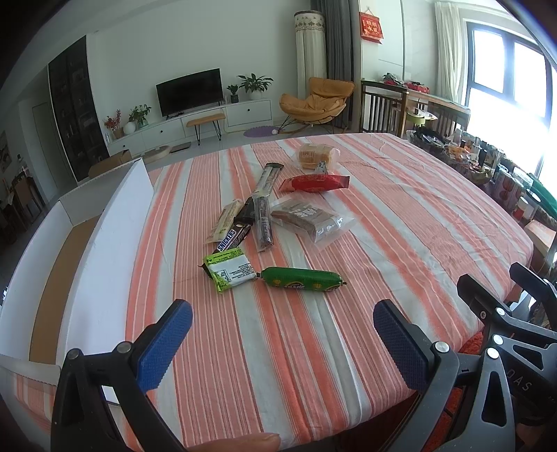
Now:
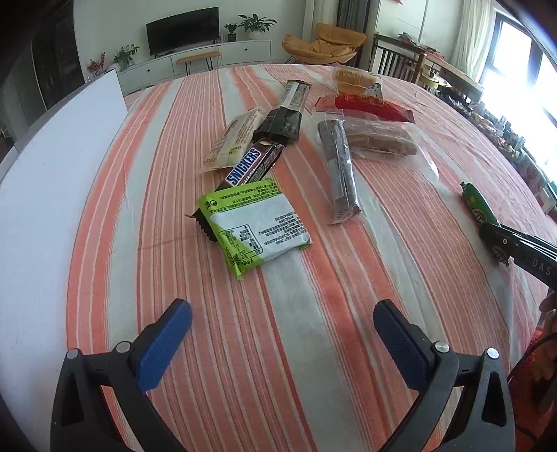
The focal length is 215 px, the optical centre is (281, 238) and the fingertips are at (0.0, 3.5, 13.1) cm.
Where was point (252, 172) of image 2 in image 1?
[230, 244]
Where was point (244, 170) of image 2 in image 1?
[226, 243]
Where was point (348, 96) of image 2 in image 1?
[300, 177]
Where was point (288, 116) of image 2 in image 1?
[258, 202]
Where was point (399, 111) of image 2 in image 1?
[337, 181]
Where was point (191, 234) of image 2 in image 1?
[201, 275]
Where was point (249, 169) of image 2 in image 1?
[229, 242]
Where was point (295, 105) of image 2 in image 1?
[265, 190]
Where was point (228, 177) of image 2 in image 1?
[218, 246]
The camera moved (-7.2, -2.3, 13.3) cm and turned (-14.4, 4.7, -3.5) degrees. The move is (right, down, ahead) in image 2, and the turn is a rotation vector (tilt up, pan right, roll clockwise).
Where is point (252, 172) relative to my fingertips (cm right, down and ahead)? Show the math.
Match in image 1: (230, 244)
Lens distortion: small
With the camera's turn undone = (230, 244) rotated by (14.4, -4.7, 3.5) degrees = (211, 185)
Parallax in x = 211 - 252 = -41 px
Pixels from centre = 211 - 281 = -70 px
Depth = (focal length · move right - pixels from centre · move ahead) / parallax = (215 · (-7.2) - (-70) · 13.3) / (-41) = (-1548 - (-931)) / (-41) = -617 / (-41) = 15.0 cm
Right of the camera ≈ -2.1 cm
Down from the camera ≈ -4.8 cm
Offset = (right, down, depth) - fingertips = (-2.1, -4.8, 15.0) - (0.0, 3.5, 13.1) = (-2.1, -8.3, 1.9) cm
Would closing now pinch that exact spot? no
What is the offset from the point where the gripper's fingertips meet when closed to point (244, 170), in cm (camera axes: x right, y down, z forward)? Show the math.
Match in image 1: (226, 243)
Lens distortion: small
With the camera's turn undone = (226, 243) rotated by (14.4, -4.7, 3.5) degrees = (206, 183)
Parallax in x = 206 - 244 = -38 px
Pixels from centre = 206 - 281 = -75 px
Depth = (focal length · move right - pixels from centre · move ahead) / parallax = (215 · (-7.2) - (-75) · 13.3) / (-38) = (-1548 - (-997.5)) / (-38) = -550.5 / (-38) = 14.5 cm
Right of the camera ≈ -2.6 cm
Down from the camera ≈ -4.8 cm
Offset = (right, down, depth) - fingertips = (-2.6, -4.8, 14.5) - (0.0, 3.5, 13.1) = (-2.6, -8.3, 1.4) cm
Would closing now pinch that exact spot? no
